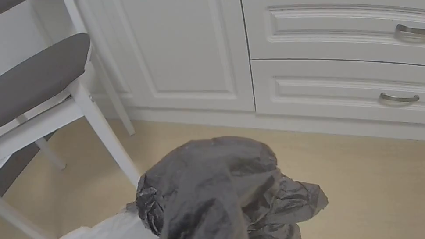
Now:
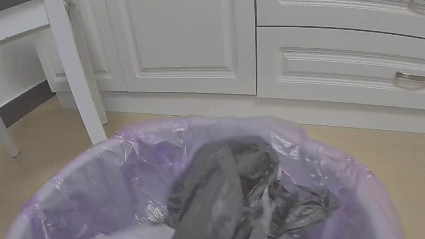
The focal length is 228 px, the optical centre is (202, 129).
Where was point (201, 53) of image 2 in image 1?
[206, 80]
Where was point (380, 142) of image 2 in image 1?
[366, 151]
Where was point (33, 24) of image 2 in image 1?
[72, 118]
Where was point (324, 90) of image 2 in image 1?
[314, 108]
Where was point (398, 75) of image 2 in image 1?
[383, 96]
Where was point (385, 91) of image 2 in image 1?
[371, 109]
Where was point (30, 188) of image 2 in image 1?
[82, 198]
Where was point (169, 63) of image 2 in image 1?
[180, 87]
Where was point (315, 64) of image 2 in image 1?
[304, 88]
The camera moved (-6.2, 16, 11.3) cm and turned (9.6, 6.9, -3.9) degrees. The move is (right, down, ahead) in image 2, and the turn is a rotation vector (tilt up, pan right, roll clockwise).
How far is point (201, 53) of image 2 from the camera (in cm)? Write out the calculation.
Match in image 1: (206, 80)
Lens distortion: small
With the camera's turn undone = (206, 80) rotated by (-9.6, -6.9, 3.9) degrees = (181, 118)
Disparity in y = 118 - 53 = 65 px
Pixels from centre = 118 - 129 = -11 px
Depth = (focal length * move down - pixels from centre * move ahead) / disparity = (228 * 16 - (-11) * 11.3) / 65 = (3648 - (-124.3)) / 65 = 3772.3 / 65 = 58.0 cm
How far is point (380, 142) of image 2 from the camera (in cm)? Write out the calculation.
Match in image 1: (366, 151)
Lens distortion: too large to triangulate
Depth ≈ 49.7 cm
